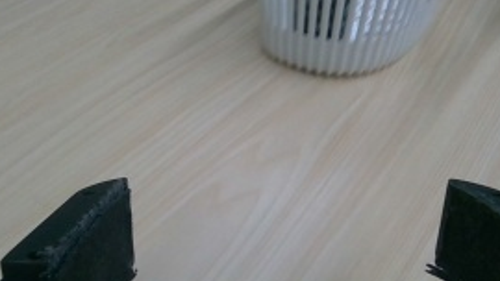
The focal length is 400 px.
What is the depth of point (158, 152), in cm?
24.7
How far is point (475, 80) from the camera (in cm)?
28.9
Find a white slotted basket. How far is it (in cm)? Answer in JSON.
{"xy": [349, 2], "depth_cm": 24.2}
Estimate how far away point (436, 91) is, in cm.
28.0
